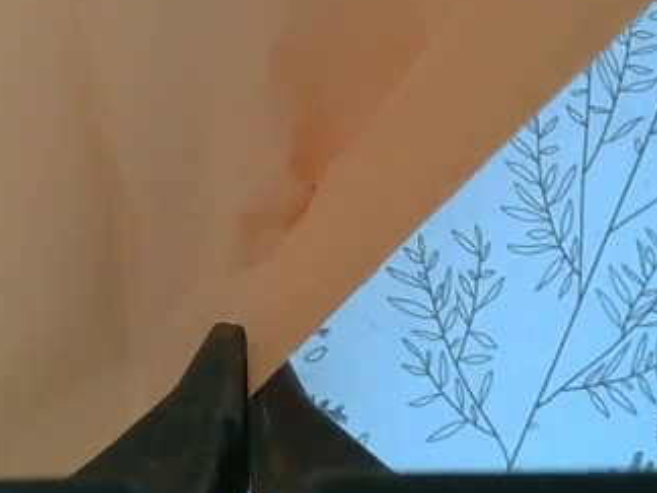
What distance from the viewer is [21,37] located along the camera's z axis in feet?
0.54

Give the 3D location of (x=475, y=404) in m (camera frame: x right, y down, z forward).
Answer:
(0.033, 0.036, 0.185)

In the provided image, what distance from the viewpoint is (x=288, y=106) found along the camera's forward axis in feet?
0.56

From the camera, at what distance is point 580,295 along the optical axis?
187 mm

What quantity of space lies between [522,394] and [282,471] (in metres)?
0.12

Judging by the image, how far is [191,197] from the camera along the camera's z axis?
17.0cm

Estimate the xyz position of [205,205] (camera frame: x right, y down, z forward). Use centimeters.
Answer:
(-2.7, -0.9, 17.1)

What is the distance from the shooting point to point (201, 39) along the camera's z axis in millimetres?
169

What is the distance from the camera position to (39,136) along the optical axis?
0.546ft

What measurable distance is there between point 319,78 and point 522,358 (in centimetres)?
7.8

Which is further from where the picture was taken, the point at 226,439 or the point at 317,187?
the point at 317,187

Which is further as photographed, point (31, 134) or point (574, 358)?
point (574, 358)

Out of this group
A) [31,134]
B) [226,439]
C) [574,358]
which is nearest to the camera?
[226,439]

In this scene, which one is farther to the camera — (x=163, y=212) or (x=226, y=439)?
(x=163, y=212)

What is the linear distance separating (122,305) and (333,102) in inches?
2.52

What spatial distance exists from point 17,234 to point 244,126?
0.179 feet

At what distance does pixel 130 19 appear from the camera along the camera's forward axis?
167mm

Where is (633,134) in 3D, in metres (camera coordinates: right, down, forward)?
(0.068, -0.025, 0.188)

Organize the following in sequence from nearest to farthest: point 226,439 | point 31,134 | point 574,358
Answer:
point 226,439 → point 31,134 → point 574,358

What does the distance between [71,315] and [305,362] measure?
0.174 ft

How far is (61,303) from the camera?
0.17 metres

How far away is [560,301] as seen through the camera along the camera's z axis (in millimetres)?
187

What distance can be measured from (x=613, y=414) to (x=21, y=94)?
0.15m
